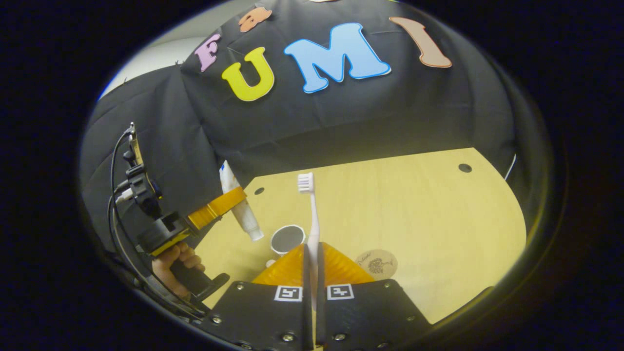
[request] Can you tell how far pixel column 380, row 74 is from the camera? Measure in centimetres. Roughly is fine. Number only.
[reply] 38
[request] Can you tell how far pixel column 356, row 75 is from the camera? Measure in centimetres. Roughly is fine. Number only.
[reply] 42
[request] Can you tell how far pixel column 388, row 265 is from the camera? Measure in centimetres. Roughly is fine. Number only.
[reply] 23
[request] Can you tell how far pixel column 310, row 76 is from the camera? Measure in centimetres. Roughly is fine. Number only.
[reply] 49
